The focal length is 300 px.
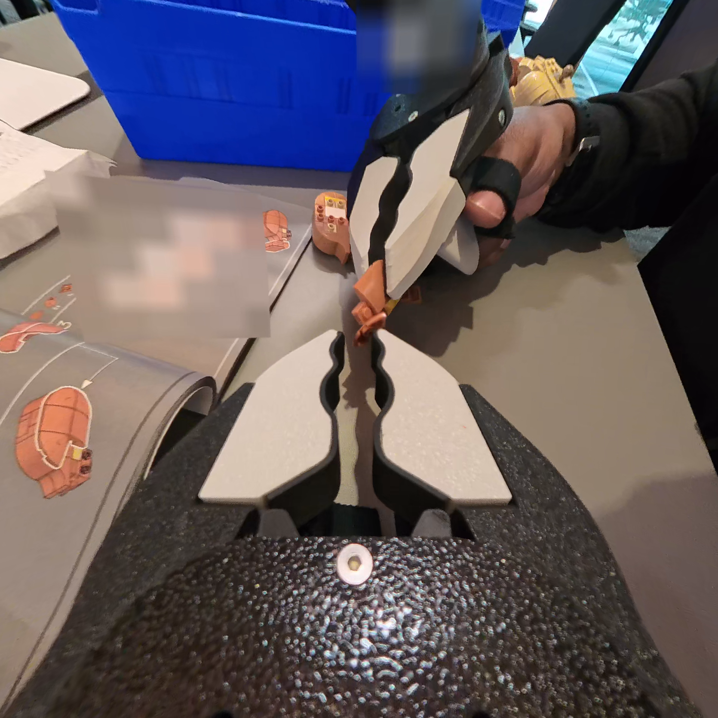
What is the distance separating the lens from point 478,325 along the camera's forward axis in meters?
0.23

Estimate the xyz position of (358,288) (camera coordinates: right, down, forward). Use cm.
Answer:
(0.0, -3.1, 13.5)

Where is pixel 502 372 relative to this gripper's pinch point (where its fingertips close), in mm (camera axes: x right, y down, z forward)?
(100, 20, 65)

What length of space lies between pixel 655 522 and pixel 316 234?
28.0 cm

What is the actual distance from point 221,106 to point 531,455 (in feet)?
1.05

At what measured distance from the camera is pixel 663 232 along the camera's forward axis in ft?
1.13

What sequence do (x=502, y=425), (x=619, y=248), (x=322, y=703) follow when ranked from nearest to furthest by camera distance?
(x=322, y=703) < (x=502, y=425) < (x=619, y=248)

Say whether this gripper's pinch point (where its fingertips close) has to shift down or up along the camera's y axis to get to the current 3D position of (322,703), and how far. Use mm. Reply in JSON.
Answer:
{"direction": "down", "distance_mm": 53}

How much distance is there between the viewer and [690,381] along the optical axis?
0.23m

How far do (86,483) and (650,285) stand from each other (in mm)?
432

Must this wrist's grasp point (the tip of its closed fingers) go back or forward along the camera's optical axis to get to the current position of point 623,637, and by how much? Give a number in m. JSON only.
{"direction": "back", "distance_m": 0.098}

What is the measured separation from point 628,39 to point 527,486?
5266 millimetres

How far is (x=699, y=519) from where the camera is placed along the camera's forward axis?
0.17m

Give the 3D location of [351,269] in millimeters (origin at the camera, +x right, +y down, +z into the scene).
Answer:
(-6, -71, 239)

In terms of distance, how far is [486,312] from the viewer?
0.23 m

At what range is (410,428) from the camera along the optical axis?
79 millimetres

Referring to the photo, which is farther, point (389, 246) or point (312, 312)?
point (312, 312)

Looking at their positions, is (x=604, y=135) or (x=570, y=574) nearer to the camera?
(x=570, y=574)

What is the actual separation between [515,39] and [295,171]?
115.8cm

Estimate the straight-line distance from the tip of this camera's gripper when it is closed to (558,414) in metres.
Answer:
0.15

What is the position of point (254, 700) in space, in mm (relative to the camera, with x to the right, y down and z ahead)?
(-13, 42, 37)

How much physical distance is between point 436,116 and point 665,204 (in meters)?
0.29

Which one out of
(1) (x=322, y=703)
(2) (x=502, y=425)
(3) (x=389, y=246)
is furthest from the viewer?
(3) (x=389, y=246)

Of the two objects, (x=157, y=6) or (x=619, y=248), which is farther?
(x=619, y=248)

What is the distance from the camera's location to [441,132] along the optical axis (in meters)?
0.15

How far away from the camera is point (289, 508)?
0.218 feet

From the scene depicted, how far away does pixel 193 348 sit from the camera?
177mm
